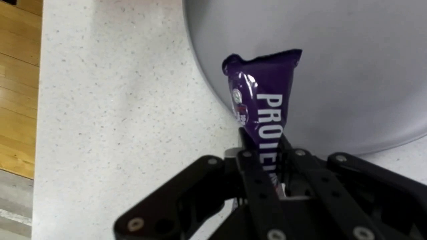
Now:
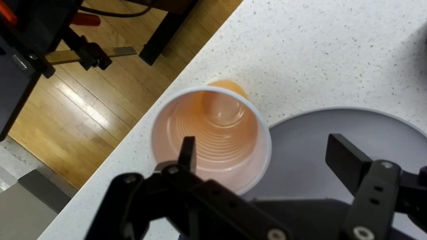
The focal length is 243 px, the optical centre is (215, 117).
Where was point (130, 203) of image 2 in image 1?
on the gripper
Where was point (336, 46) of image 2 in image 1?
out of view
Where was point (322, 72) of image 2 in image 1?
out of view
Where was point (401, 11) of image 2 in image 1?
out of view
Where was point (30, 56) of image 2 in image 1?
out of view
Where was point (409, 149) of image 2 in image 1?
out of view
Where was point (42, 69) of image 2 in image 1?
out of view
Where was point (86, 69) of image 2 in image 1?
out of view
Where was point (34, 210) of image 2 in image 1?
out of view
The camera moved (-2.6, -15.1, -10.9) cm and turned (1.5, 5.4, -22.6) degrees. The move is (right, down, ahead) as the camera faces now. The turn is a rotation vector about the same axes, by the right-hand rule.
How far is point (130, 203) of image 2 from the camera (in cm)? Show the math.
In image 1: it moves with the camera, so can't triangulate
Depth by eye ≈ 9.0 cm
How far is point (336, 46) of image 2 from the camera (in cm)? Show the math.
In image 1: out of view, so can't triangulate
Depth by eye ≈ 25.4 cm
